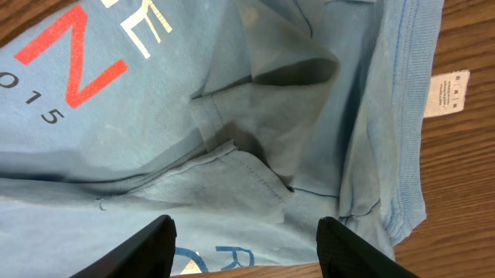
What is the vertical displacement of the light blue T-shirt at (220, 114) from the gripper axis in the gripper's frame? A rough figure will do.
up 18 mm
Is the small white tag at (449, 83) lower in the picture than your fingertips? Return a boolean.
false
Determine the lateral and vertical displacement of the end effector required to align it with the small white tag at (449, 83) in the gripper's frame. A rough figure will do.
right 125 mm, up 38 mm
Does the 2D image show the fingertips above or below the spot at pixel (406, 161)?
below
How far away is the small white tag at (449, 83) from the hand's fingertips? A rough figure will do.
154 mm
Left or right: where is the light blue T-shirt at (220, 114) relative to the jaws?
left
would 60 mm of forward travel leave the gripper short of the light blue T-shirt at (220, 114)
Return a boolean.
true
